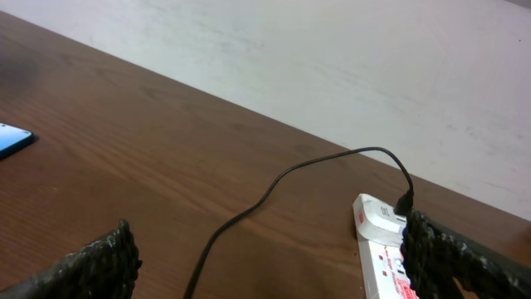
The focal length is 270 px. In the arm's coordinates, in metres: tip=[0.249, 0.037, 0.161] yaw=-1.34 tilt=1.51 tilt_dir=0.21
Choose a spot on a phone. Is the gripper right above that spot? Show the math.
Phone: pixel (17, 138)
Spot straight below the gripper: below the image
Error right in the image ≈ -0.260 m
Error up in the image ≈ 0.215 m
Image right, in the arm's axes = (cos(yaw), sin(yaw)) = (cos(-1.34), sin(-1.34)) = (0.229, -0.973)
Image up, in the arm's axes = (-sin(yaw), cos(yaw)) = (0.973, 0.229)
Move = error right * image right + error up * image up = -0.260 * (0.229, -0.973) + 0.215 * (0.973, 0.229) = (0.150, 0.302) m
Target = tip + move = (0.249, 0.037) + (0.150, 0.302) = (0.399, 0.339) m
Length of the move = sqrt(0.150^2 + 0.302^2) = 0.337 m
Lined up (within 0.02 m)? 0.337 >= 0.02, so no
